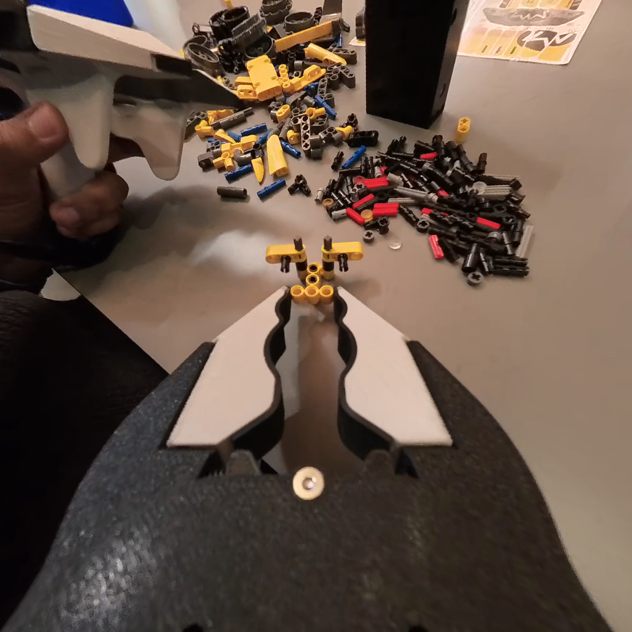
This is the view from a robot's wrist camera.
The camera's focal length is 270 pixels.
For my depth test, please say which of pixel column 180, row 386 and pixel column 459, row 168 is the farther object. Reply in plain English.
pixel column 459, row 168
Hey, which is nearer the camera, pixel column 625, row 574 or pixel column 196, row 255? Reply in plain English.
Looks like pixel column 625, row 574.
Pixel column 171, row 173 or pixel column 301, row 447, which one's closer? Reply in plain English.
I'd say pixel column 301, row 447.
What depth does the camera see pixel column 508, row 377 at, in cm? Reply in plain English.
12.9 cm from the camera.
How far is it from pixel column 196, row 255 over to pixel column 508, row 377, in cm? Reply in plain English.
approx 20.8 cm
